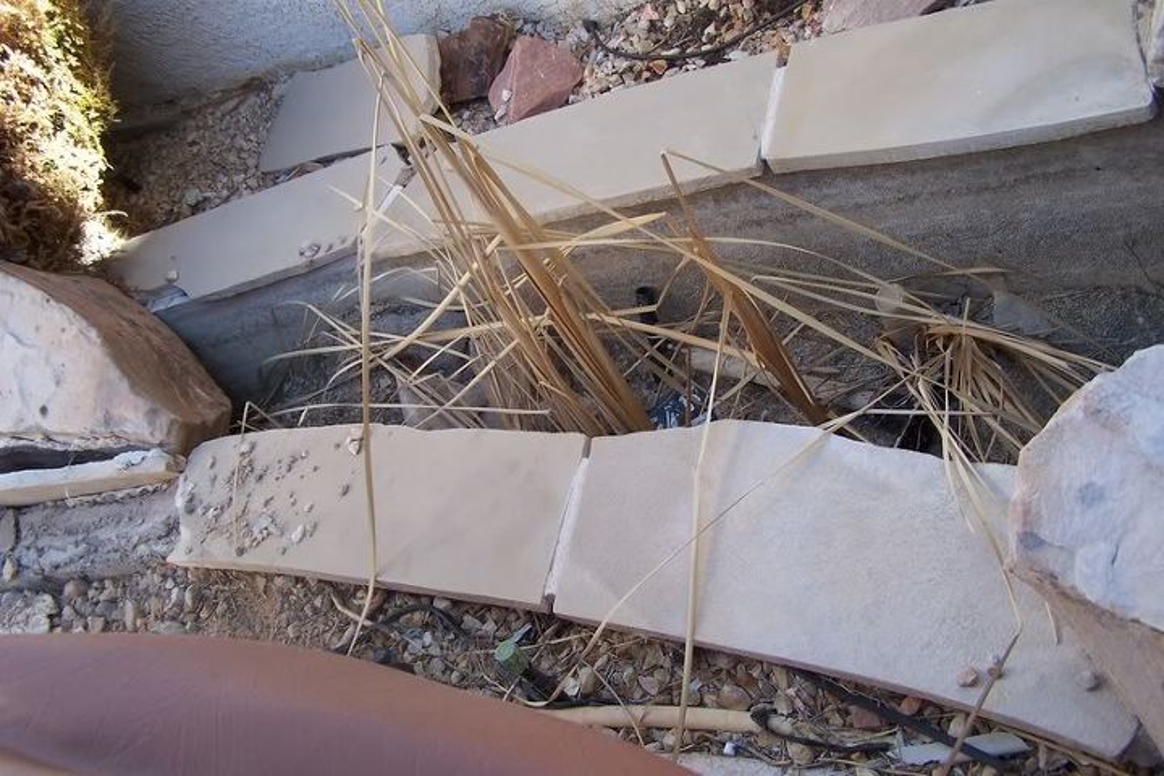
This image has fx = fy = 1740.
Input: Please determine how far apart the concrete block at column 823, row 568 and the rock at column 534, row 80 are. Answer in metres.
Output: Approximately 0.74 meters.
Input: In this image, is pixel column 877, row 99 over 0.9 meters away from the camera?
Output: Yes.
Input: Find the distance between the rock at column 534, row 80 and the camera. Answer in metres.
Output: Approximately 1.85 meters.
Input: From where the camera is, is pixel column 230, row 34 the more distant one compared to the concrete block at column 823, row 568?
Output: Yes.
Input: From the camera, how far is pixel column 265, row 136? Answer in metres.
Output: Approximately 2.05 meters.
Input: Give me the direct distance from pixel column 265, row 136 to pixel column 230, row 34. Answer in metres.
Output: Approximately 0.12 meters.
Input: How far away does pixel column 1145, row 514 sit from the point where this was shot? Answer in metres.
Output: Approximately 1.06 meters.
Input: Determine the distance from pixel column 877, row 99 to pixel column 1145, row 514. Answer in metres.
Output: Approximately 0.52 meters.
